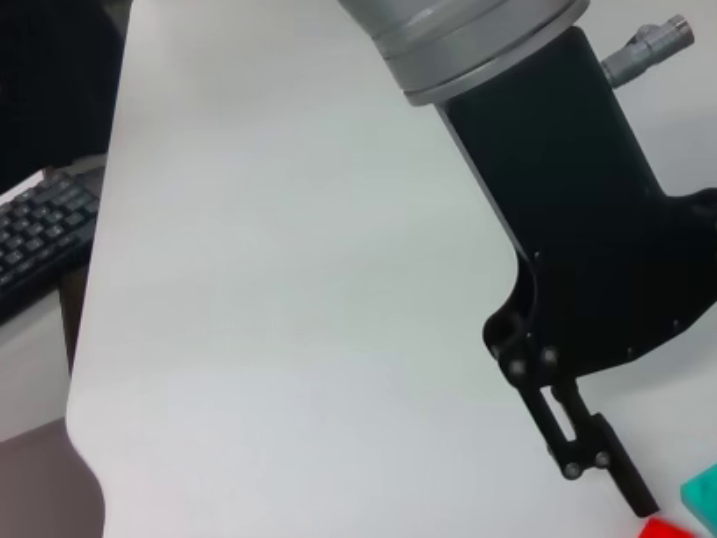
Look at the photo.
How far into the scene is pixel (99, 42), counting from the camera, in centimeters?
81.3 centimeters
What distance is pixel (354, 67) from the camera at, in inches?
23.6 inches
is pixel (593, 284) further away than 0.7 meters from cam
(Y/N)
N
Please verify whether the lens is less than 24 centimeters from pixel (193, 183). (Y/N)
N
